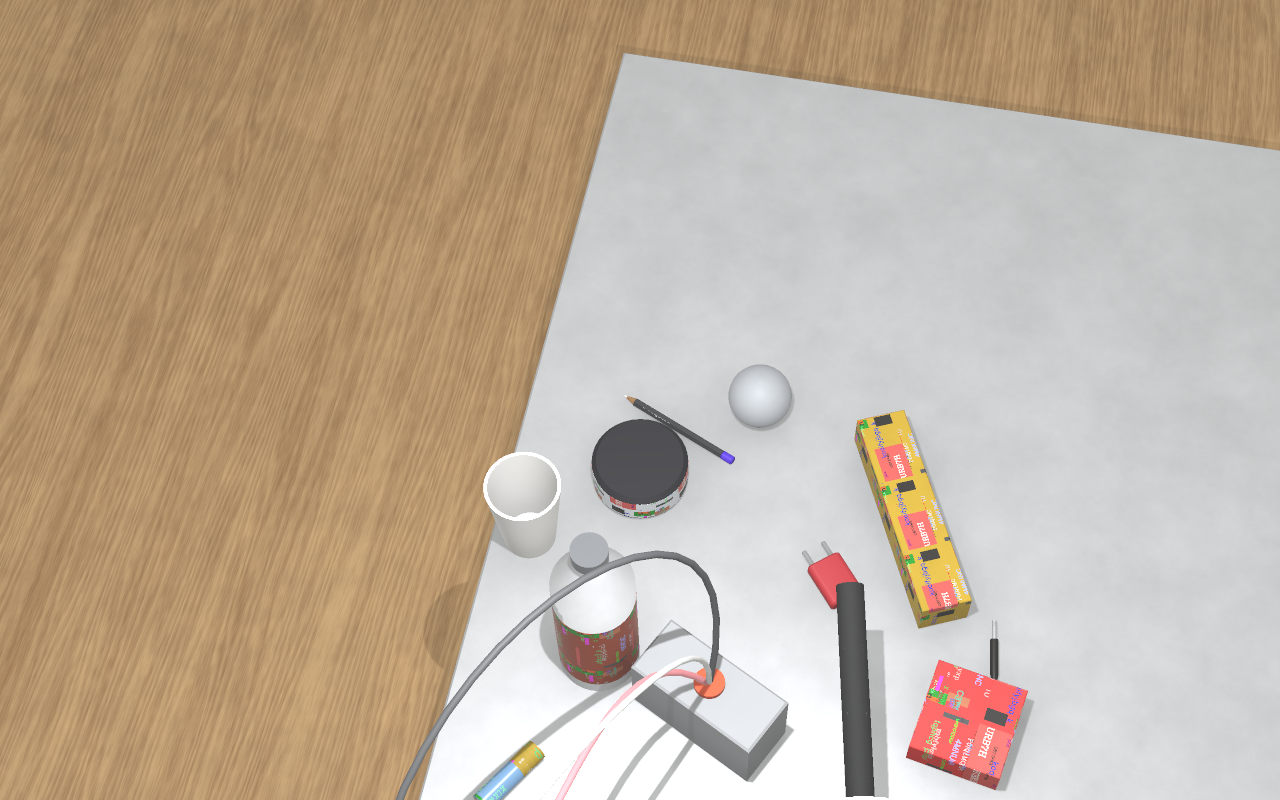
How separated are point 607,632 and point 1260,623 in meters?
0.565

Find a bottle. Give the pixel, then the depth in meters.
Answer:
(595, 616), 1.532 meters

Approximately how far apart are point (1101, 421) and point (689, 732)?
18.88 inches

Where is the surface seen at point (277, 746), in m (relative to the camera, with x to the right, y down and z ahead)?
(-0.445, 0.425, 2.418)

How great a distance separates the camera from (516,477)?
66.62 inches

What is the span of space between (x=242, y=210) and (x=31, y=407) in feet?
1.346

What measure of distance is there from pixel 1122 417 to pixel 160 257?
4.980 feet

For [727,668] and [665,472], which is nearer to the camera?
[727,668]

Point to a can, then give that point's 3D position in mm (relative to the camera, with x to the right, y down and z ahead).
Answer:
(640, 468), at (0, 60, 1723)

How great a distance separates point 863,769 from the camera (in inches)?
58.84

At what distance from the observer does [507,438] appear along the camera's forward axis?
2.628m

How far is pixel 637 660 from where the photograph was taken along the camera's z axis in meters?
1.595

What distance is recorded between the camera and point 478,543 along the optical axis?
2551 millimetres

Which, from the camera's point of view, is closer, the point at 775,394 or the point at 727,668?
the point at 727,668

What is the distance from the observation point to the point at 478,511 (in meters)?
2.574

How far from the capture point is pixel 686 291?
1856 millimetres

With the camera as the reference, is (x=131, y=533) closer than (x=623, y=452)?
No

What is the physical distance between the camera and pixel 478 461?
261.1cm

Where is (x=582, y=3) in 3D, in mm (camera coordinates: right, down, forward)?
(-88, -604, 3005)
